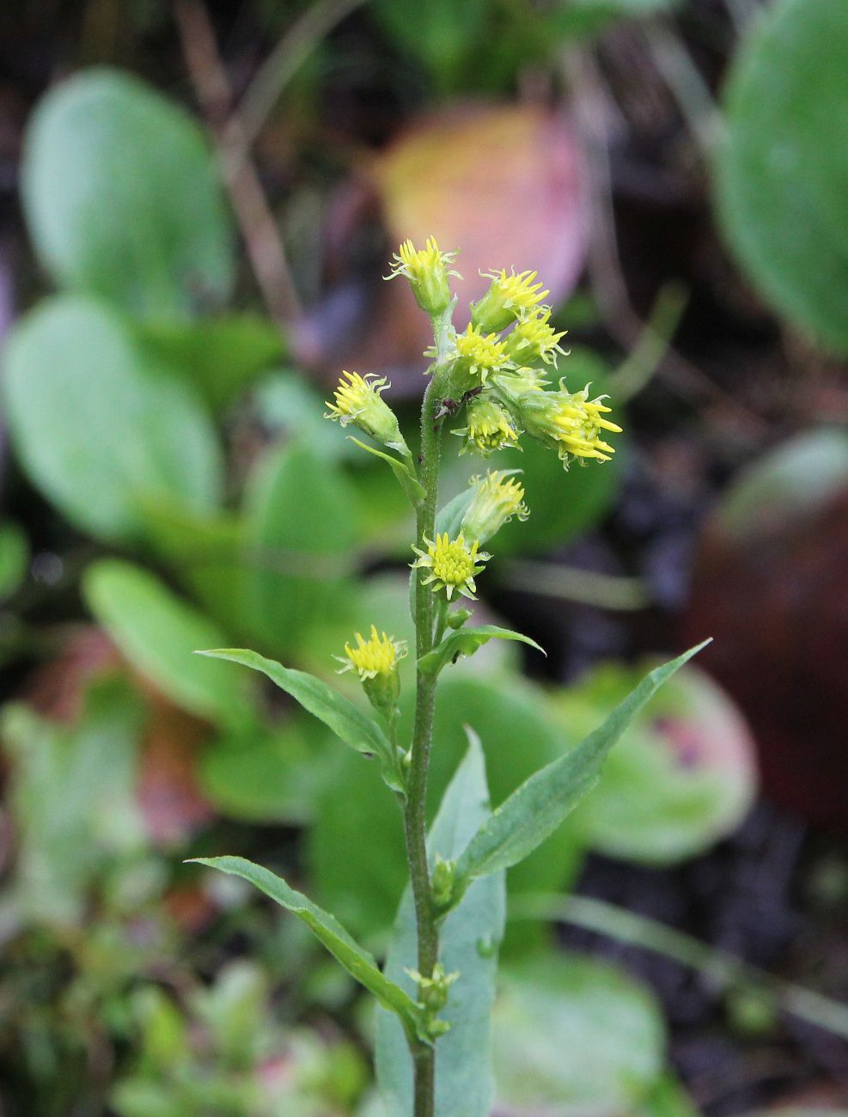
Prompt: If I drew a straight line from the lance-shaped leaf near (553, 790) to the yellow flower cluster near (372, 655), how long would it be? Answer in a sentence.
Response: The estimated distance from the yellow flower cluster near (372, 655) to the lance-shaped leaf near (553, 790) is 2.6 cm.

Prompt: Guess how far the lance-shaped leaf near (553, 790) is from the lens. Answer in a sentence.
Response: The estimated depth of the lance-shaped leaf near (553, 790) from the camera is 20.5 cm.

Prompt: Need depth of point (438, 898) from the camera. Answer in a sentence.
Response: From where the picture was taken, point (438, 898) is about 20.7 cm away.

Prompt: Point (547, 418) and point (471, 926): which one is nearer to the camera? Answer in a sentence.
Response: Measured from the camera, the closer of point (547, 418) and point (471, 926) is point (547, 418).

